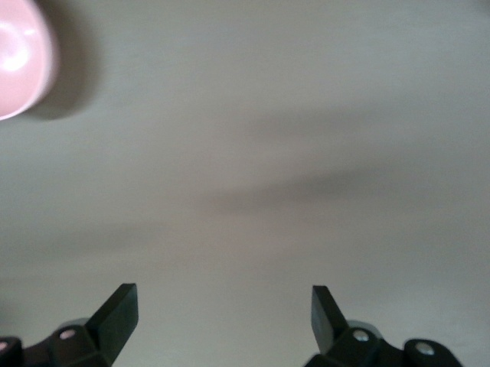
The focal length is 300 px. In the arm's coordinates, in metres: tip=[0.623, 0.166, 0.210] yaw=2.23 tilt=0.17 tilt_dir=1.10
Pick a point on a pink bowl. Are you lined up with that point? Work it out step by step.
Pink bowl: pixel (29, 53)
Going straight down, the gripper lands at: (223, 186)
Gap right in the image ≈ -0.199 m
Gap up in the image ≈ 0.154 m
Image right, in the arm's axes = (cos(yaw), sin(yaw)) = (cos(2.23), sin(2.23)) = (-0.612, 0.790)
Image up, in the arm's axes = (-sin(yaw), cos(yaw)) = (-0.790, -0.612)
Move = gap right × image right + gap up × image up = -0.199 × (-0.612, 0.790) + 0.154 × (-0.790, -0.612) = (0.000, -0.251) m
Goal = tip + move = (0.623, 0.166) + (0.000, -0.251) = (0.623, -0.085) m
Distance to move = √(0.000² + (-0.251)²) = 0.251 m
Lined up (within 0.02 m)? 0.251 ≥ 0.02, so no
